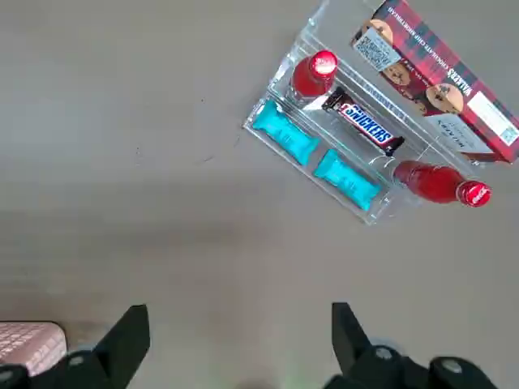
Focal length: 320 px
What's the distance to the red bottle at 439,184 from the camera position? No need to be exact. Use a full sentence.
Measured from the camera, the red bottle at 439,184 is 41 cm away.

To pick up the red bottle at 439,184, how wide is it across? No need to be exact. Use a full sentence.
To fit around the red bottle at 439,184, the fingers should spread 5 cm.

